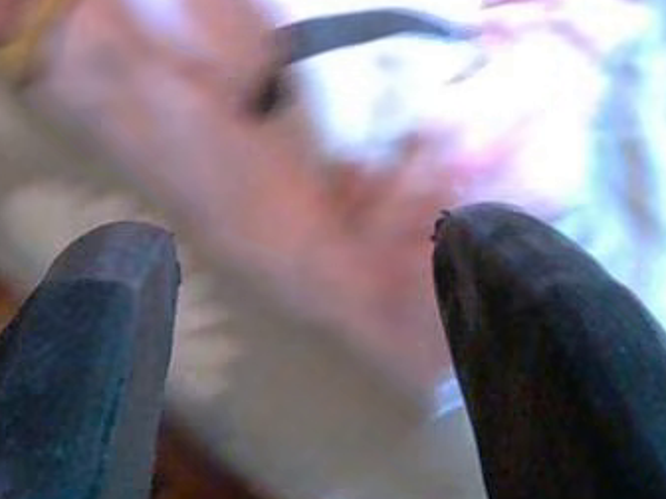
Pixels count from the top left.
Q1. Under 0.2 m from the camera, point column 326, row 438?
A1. no

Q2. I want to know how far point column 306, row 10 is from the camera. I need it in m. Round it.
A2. Estimated at 0.22 m.

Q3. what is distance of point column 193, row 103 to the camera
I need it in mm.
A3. Depth: 242 mm.

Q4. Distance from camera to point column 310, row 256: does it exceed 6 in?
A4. yes

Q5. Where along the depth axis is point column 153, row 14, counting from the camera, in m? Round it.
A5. Depth: 0.23 m.

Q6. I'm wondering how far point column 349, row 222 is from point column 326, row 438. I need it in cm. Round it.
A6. 10 cm

